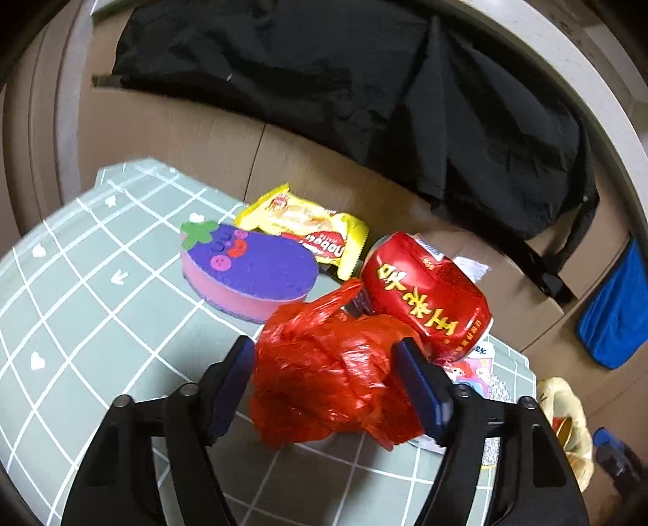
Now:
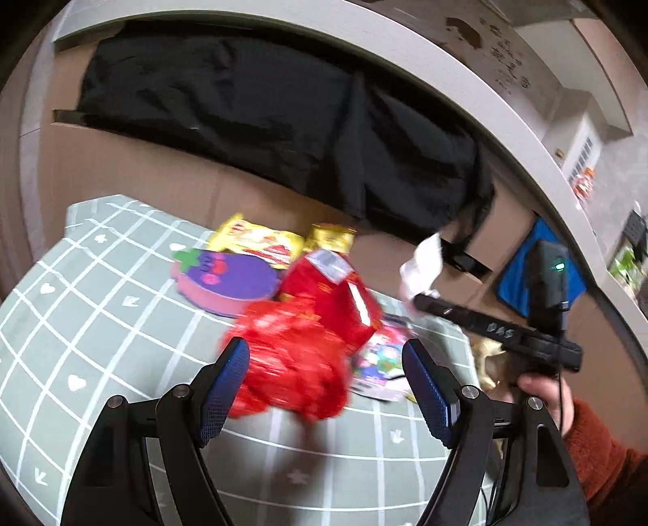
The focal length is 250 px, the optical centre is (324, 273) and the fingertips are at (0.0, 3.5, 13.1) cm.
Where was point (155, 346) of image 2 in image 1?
[128, 339]
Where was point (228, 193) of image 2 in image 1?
[267, 159]
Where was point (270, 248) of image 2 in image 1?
[319, 234]
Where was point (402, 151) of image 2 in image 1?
[493, 121]
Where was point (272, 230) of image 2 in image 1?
[325, 209]
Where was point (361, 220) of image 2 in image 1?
[439, 205]
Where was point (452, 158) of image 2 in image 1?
[555, 140]
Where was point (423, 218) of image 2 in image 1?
[516, 217]
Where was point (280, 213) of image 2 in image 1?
[332, 188]
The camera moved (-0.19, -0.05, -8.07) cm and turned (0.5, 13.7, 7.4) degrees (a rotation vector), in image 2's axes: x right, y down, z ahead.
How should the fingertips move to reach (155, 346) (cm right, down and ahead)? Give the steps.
In image 1: (128, 339)
Lens distortion: too large to triangulate
Depth ≈ 16.6 cm
Right of the camera ≈ -14.0 cm
Down from the camera ≈ 6.1 cm
Offset = (right, down, depth) − fingertips = (-14.0, 6.1, 16.6) − (0.0, 3.5, 13.1) = (-14.0, 2.6, 3.5) cm
Would the fingertips close on that exact spot? no
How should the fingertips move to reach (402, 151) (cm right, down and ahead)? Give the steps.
In image 1: (493, 121)
Lens distortion: too large to triangulate
Depth ≈ 25.2 cm
Right of the camera ≈ 8.9 cm
Down from the camera ≈ -13.9 cm
Offset = (right, down, depth) − fingertips = (8.9, -13.9, 25.2) − (0.0, 3.5, 13.1) = (8.9, -17.4, 12.1) cm
Would the fingertips close on that exact spot? no
